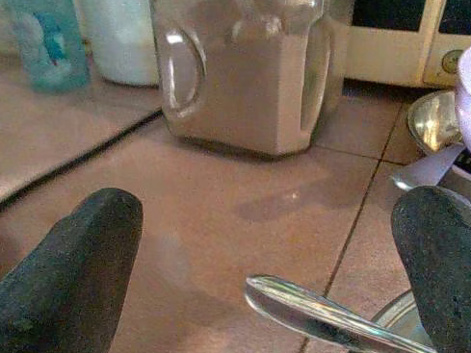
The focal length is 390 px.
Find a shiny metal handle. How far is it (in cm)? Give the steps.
Pixel: (335, 318)
Opposite edges: (338, 345), (353, 312)
Size in the image = √((353 − 338)² + (345 − 312)²) = 36 px
Physical size ≈ 1.1 cm
Depth = focal length × physical size / size in the image = 390 × 1.1 / 36 = 11.9 cm
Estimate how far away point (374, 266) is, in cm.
19.3
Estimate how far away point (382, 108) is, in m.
0.335
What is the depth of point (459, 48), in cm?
29.9
